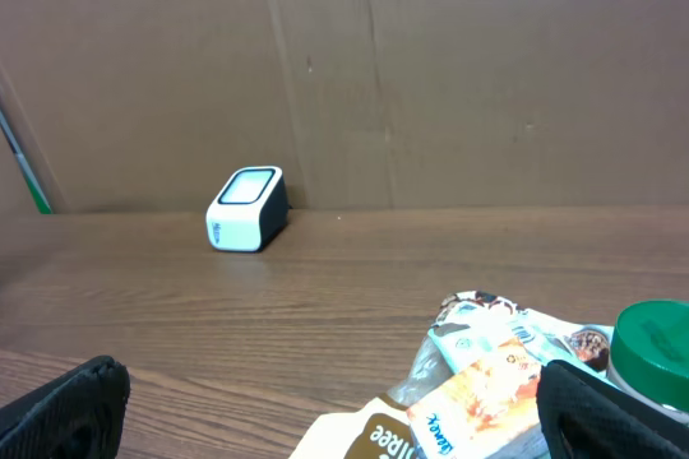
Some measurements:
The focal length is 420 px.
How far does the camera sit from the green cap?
21.9 cm.
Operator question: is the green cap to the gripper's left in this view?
No.
